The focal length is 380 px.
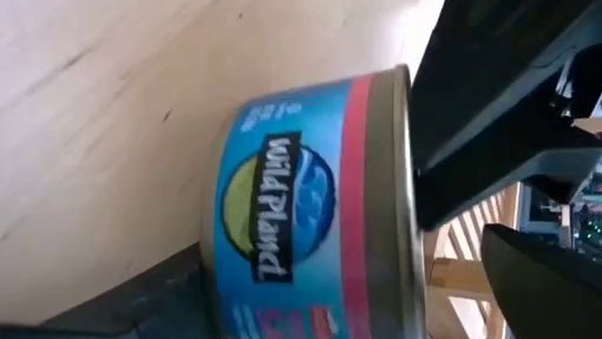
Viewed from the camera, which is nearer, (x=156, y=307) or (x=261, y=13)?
(x=156, y=307)

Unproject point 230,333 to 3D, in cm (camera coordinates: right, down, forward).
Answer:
(-1.6, 3.8, 8.7)

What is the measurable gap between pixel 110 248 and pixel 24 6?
48mm

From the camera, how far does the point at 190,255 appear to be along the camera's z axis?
86mm

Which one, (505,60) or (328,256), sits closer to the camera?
(328,256)

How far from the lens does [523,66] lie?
92mm

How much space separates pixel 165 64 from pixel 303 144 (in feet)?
0.133

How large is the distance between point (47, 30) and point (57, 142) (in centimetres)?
2.1

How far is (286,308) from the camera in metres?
0.078

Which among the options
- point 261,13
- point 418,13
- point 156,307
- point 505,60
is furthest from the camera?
point 418,13

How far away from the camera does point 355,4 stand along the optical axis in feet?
0.556

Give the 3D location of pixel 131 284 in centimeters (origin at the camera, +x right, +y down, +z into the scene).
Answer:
(-3.1, 2.1, 7.1)

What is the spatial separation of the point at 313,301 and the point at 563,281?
1.95 inches

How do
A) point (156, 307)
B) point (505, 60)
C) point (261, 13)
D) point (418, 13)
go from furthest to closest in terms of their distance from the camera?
point (418, 13), point (261, 13), point (505, 60), point (156, 307)

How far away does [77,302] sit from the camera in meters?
0.076

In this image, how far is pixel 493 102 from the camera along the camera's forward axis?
0.308 feet

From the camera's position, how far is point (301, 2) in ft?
0.450

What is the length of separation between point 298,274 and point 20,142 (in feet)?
0.183

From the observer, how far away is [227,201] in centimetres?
8.4

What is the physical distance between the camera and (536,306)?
7.9cm

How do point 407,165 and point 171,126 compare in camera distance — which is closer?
point 407,165

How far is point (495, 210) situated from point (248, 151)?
1.291 ft

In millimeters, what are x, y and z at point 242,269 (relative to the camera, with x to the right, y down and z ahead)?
(-12, 21, 81)
